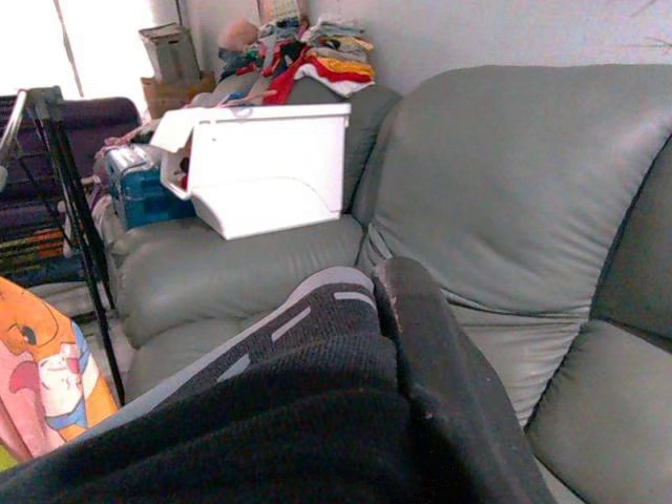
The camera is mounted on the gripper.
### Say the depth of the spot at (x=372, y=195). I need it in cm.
about 100.9 cm

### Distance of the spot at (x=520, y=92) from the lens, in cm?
about 69.2 cm

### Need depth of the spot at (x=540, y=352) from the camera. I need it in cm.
about 65.9 cm

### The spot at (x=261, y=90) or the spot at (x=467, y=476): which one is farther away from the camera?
the spot at (x=261, y=90)

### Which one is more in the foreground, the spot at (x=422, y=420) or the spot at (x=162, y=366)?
the spot at (x=422, y=420)

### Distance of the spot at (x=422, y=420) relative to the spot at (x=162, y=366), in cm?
about 77.9 cm

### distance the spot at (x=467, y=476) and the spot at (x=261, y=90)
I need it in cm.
about 147.1 cm

